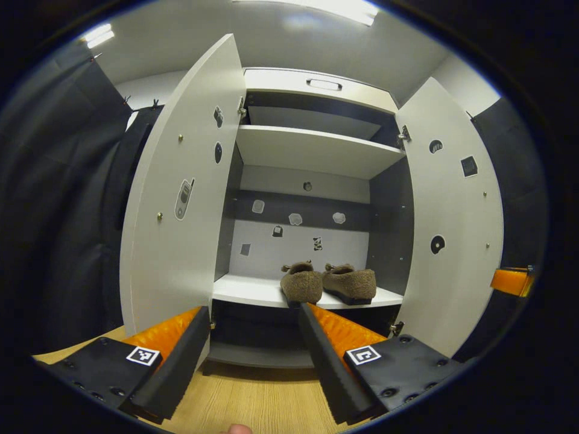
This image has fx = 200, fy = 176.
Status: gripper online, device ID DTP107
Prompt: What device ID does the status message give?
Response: DTP107

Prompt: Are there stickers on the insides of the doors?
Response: Yes, there are several.

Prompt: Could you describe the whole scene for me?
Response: A white and dark grey cabinet stands with both doors open, and a pair of brown fuzzy shoes or slippers sits on one of its shelves. Various stickers decorate the doors and back panel, and dark curtains or fabric hang on either side. The gripper's black and orange jaws reach in from the bottom over a wood-look floor.

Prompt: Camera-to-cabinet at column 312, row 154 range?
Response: 23.0 in

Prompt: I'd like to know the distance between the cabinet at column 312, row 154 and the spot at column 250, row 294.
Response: 19.3 in

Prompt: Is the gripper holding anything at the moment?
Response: No, the gripper's jaws are open and don't appear to be holding anything.

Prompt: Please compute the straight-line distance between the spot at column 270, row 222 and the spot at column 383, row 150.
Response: 18.5 in

